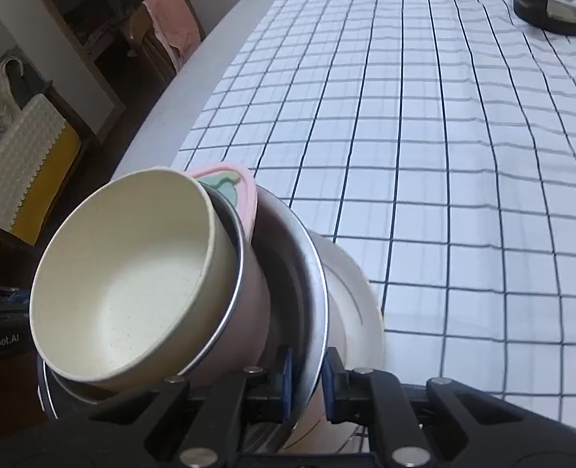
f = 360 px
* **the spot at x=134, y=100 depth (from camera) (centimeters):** 226.7
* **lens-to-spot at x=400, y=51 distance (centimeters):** 43.8
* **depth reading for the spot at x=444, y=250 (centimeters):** 27.1
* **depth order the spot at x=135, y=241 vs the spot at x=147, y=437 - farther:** spot at x=135, y=241
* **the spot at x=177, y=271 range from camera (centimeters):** 17.6
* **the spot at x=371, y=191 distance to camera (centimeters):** 32.3
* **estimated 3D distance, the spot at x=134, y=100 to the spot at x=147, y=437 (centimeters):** 264.0
